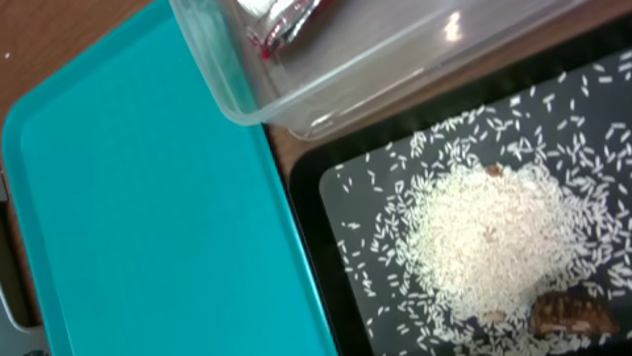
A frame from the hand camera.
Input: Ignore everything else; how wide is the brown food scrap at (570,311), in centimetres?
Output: 2.7 cm
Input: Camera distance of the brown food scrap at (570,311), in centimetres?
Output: 25.5 cm
